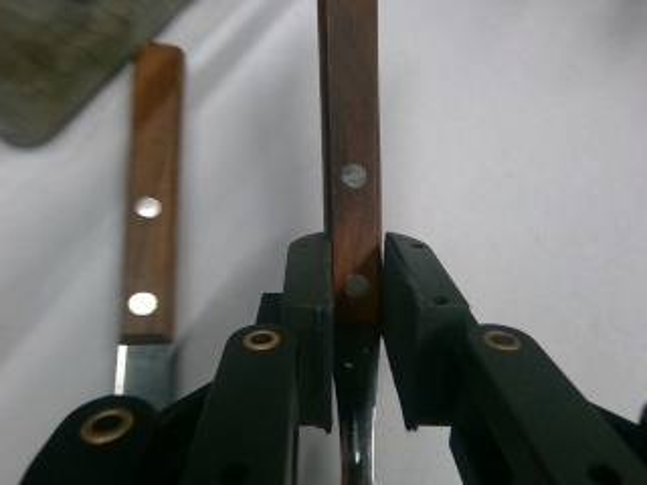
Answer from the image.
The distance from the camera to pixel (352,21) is 9.1cm.
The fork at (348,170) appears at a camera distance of 9.3cm.
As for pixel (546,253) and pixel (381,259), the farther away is pixel (546,253).
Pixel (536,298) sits 14.0cm from the camera.
